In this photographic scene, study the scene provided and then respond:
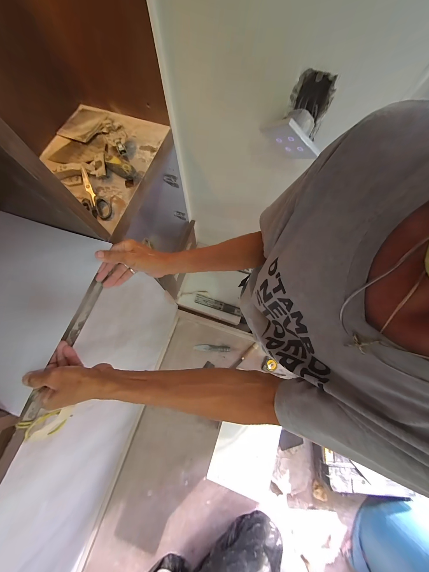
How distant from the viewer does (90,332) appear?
15.00 inches

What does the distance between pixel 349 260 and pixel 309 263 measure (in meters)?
0.053

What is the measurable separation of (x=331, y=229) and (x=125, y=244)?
0.334 m

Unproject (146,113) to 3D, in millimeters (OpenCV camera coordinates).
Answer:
(-168, -424, 456)

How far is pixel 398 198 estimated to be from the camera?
152 mm

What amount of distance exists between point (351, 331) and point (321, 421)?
0.369 ft

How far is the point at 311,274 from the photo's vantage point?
23.0 centimetres

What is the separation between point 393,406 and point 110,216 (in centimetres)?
50.1

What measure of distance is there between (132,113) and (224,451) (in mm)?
1030

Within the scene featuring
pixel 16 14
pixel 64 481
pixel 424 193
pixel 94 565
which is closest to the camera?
pixel 424 193

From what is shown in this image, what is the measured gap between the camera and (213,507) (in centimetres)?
84.8

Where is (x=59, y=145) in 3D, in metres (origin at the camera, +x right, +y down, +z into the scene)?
(-0.367, -0.333, 0.440)

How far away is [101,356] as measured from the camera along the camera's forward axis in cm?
42.5

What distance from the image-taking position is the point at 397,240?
0.148 meters

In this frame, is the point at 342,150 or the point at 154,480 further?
the point at 154,480

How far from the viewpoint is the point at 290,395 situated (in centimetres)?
25.0

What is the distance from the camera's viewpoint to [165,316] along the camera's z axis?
88.9cm

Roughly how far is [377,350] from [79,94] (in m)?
0.764

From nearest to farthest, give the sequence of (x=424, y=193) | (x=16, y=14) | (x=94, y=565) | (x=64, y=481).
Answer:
(x=424, y=193) → (x=16, y=14) → (x=64, y=481) → (x=94, y=565)

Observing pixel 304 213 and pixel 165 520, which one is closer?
pixel 304 213

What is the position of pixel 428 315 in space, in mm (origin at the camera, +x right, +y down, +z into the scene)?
(157, 22, 136)

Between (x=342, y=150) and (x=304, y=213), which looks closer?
(x=342, y=150)

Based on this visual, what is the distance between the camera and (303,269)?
0.242m
